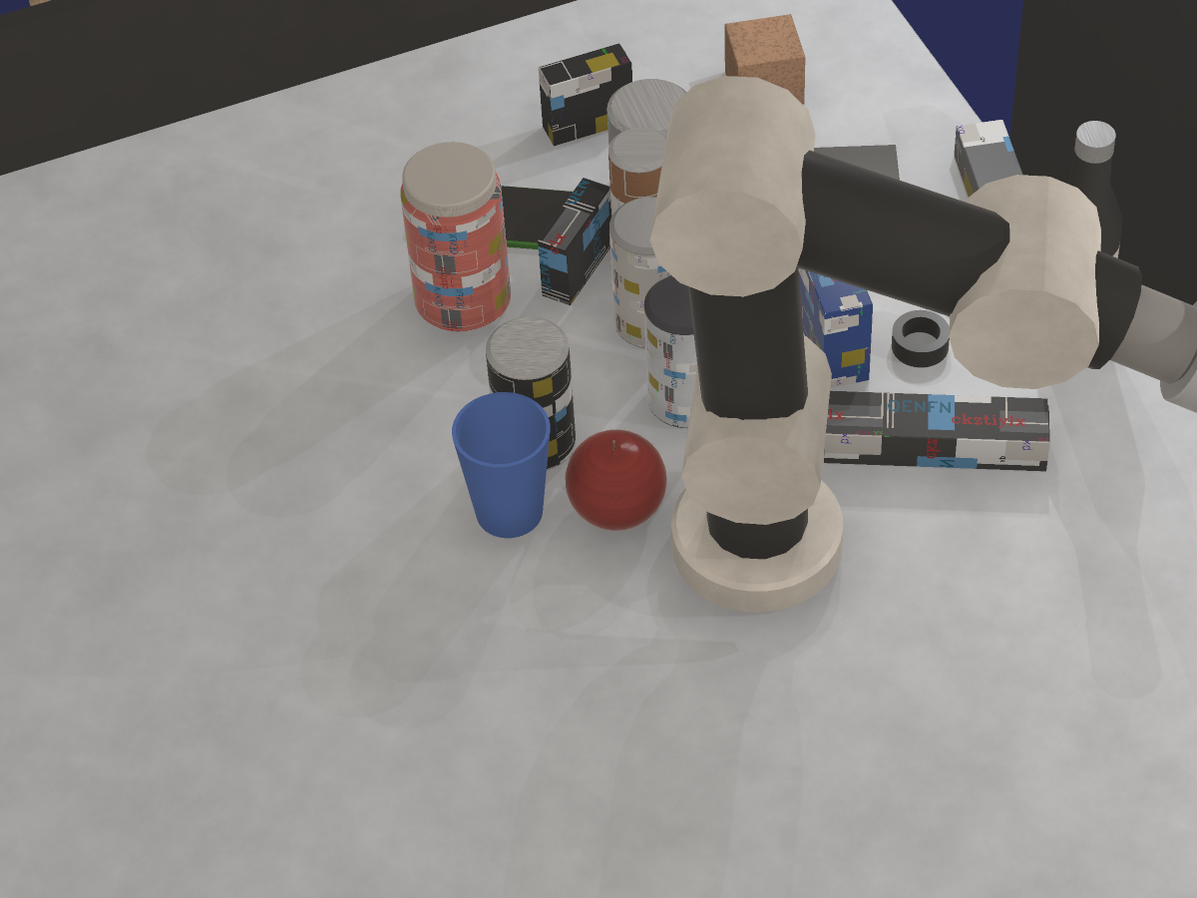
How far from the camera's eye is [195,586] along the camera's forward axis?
2217 mm

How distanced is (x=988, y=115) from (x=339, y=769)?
1.654 metres

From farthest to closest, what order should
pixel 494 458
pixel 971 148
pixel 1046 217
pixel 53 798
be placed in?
pixel 971 148 → pixel 494 458 → pixel 53 798 → pixel 1046 217

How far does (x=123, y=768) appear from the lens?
210.8 cm

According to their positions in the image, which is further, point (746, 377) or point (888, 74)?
point (888, 74)

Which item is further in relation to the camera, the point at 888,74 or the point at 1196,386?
the point at 888,74

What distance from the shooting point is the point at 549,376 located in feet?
7.190

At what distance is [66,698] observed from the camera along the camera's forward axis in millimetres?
2152

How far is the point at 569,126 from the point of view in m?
2.511

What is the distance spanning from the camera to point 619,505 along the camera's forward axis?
7.173 feet

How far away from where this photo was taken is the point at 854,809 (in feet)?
6.755

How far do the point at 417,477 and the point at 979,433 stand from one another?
1.493ft

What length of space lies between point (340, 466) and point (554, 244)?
0.260 metres

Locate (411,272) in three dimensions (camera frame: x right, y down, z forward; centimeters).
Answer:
(-15.8, -14.8, 236.0)

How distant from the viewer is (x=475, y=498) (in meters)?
2.206

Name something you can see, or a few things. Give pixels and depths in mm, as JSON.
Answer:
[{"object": "box", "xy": [767, 52], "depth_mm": 2505}, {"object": "cup", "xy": [504, 460], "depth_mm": 2245}]

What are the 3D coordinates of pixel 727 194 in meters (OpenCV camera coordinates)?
(0.085, -0.168, 1.845)

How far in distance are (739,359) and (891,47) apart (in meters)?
0.693
